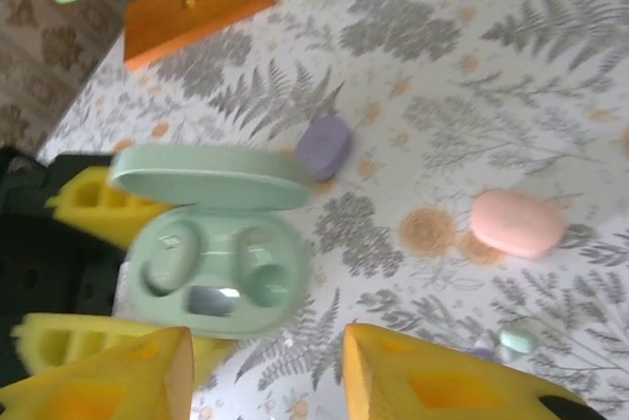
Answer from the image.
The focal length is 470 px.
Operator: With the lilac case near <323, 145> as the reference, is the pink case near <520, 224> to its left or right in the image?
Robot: right
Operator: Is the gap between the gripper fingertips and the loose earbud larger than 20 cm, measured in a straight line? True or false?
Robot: true
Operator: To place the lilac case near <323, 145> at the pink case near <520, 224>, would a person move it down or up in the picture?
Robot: down
